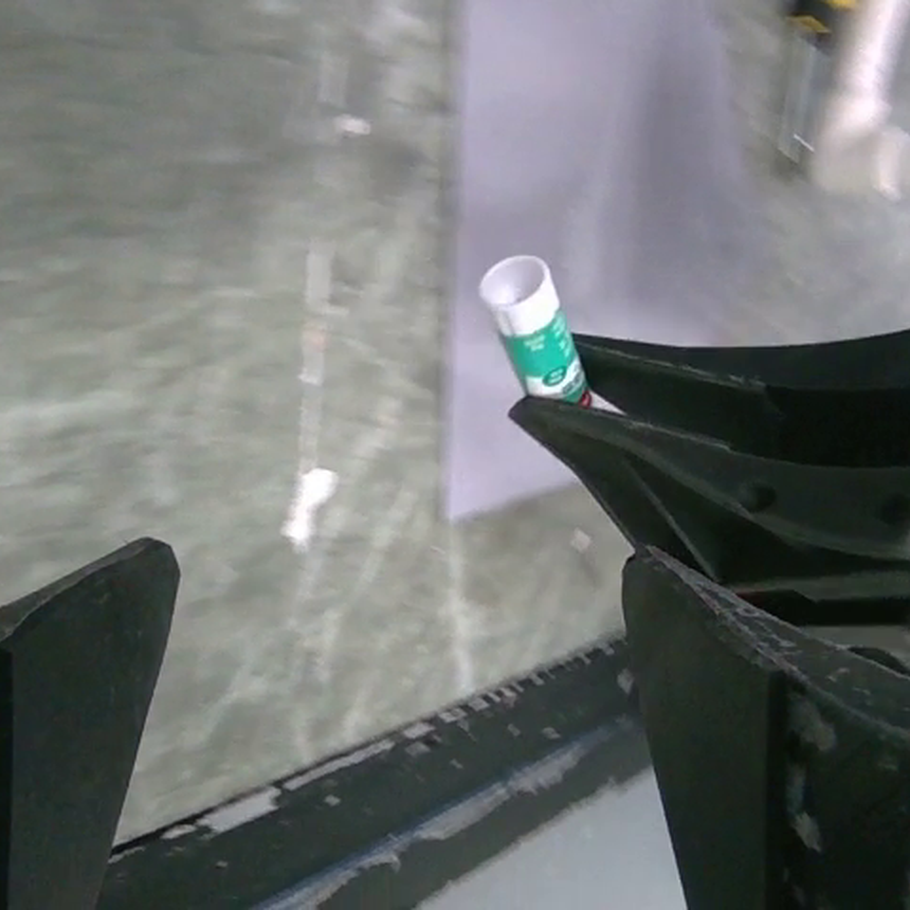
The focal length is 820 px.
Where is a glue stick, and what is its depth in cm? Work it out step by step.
Pixel: (516, 283)
Edges: (505, 346), (566, 325)
Span in the image = √((566 - 505)² + (346 - 325)²) = 65 px
True span ≈ 1.8 cm
Depth = focal length · true span / span in the image = 820 · 1.8 / 65 = 22.7 cm
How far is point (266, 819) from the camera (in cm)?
34.2
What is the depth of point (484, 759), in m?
0.431
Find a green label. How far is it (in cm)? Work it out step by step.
Pixel: (545, 359)
Edges: (518, 376), (575, 354)
Span in the image = √((575 - 518)² + (376 - 354)²) = 61 px
True span ≈ 1.7 cm
Depth = focal length · true span / span in the image = 820 · 1.7 / 61 = 22.9 cm
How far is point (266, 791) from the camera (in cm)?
33.8
